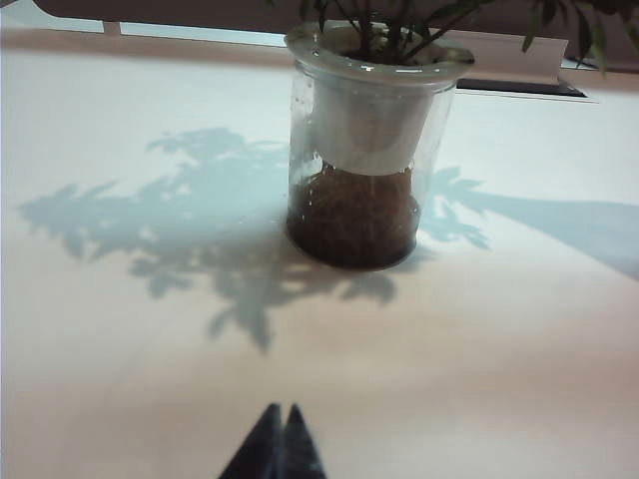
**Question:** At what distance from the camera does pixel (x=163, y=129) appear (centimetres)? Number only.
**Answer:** 45.4

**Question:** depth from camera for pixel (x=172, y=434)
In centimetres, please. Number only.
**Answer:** 21.1

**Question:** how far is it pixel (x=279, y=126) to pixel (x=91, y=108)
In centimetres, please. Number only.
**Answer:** 19.5

